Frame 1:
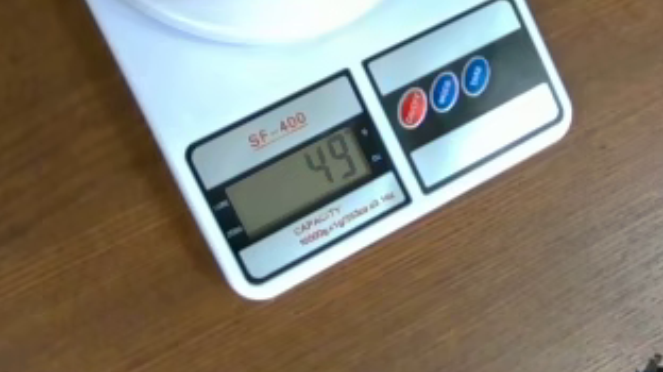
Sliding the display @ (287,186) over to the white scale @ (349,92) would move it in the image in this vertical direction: up.
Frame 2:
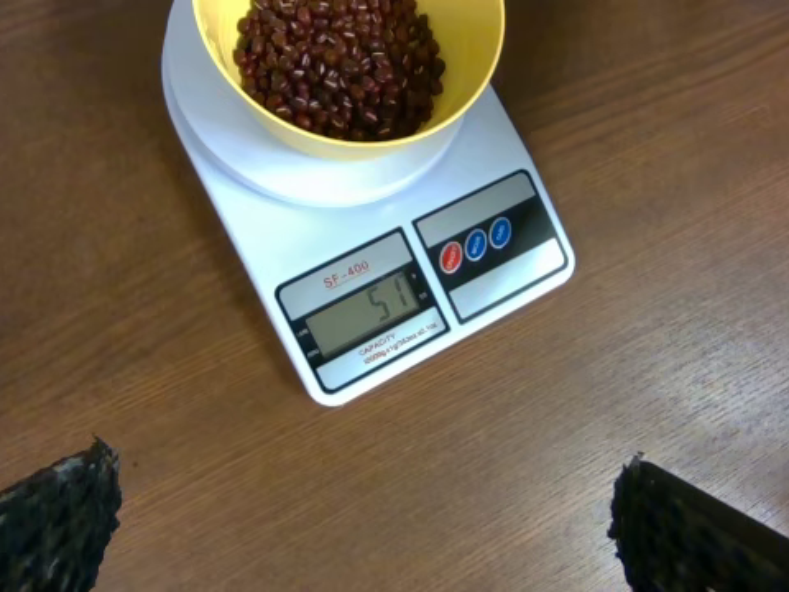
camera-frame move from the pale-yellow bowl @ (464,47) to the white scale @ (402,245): 26 millimeters left, 85 millimeters down and 22 millimeters forward
